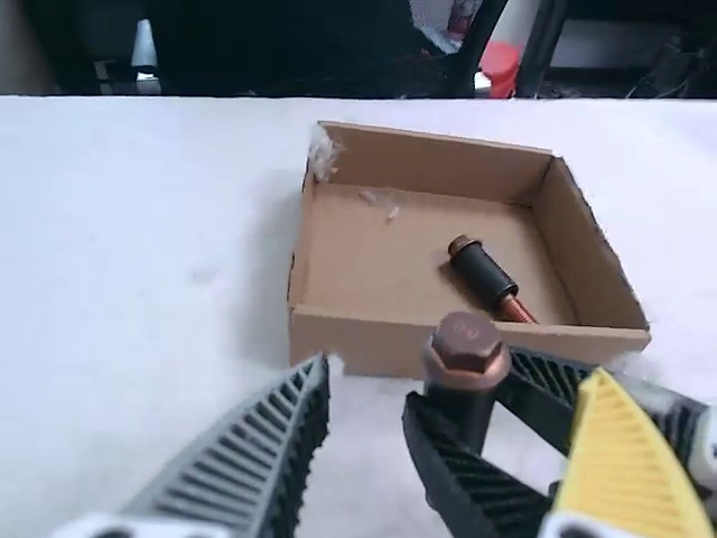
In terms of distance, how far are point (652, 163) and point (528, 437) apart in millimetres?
249

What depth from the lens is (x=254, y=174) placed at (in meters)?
0.32

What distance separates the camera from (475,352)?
0.11 m

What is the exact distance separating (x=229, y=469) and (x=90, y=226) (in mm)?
238

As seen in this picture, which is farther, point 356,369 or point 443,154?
point 443,154

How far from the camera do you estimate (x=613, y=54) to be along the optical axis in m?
1.80

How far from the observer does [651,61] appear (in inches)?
72.36

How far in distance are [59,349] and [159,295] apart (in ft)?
0.15

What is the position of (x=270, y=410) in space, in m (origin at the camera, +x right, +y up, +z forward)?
(-0.017, -0.027, 0.097)

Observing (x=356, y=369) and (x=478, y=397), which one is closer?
(x=478, y=397)

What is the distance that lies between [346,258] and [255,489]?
0.20 m

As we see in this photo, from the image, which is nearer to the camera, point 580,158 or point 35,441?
point 35,441

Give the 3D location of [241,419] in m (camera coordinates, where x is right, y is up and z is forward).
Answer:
(-0.022, -0.027, 0.092)

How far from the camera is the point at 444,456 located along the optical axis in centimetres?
11.1

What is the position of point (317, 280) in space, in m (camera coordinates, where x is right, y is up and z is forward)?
(-0.022, -0.006, 0.267)

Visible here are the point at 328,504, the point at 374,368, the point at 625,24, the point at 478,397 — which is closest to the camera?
the point at 478,397

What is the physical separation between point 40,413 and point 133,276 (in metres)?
0.08

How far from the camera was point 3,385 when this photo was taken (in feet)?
0.68

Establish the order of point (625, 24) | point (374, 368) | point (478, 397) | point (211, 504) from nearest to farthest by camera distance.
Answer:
1. point (211, 504)
2. point (478, 397)
3. point (374, 368)
4. point (625, 24)

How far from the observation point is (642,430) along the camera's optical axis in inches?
3.60

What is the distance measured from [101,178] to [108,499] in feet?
0.67

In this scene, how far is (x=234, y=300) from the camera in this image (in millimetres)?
243

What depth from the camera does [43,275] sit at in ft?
0.81
